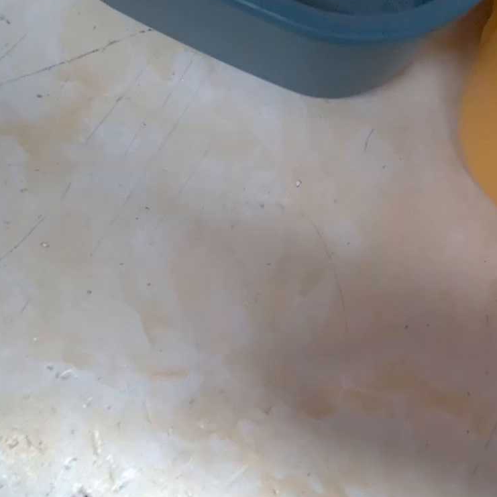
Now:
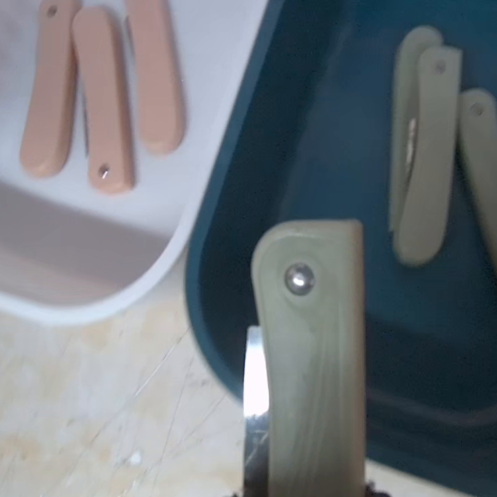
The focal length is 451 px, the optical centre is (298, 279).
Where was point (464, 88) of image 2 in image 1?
out of view
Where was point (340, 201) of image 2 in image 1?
out of view
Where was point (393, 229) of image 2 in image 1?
out of view
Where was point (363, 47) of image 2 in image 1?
out of view
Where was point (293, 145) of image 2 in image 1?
out of view
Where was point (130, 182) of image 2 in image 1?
out of view
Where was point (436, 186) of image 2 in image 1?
out of view
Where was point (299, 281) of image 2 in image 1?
out of view
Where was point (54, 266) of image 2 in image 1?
out of view
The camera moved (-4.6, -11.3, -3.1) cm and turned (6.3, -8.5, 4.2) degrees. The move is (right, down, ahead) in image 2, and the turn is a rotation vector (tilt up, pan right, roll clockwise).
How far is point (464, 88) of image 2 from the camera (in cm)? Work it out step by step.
Same point in image 1: out of view, so can't triangulate
Estimated depth ≈ 23.5 cm
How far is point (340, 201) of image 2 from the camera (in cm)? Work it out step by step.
Same point in image 1: out of view, so can't triangulate
Estimated depth ≈ 23.1 cm
